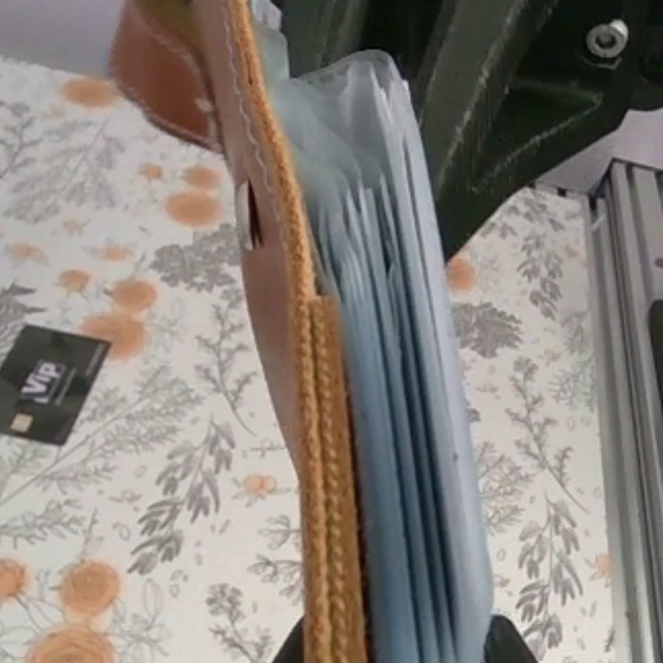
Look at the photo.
Answer: to be horizontally centred in the photo, the black card moves right.
To place the brown leather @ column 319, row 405 at the black card, the robot would have to move it horizontally to the left in the image.
Pushing the brown leather to the black card moves it, in depth from the camera, farther
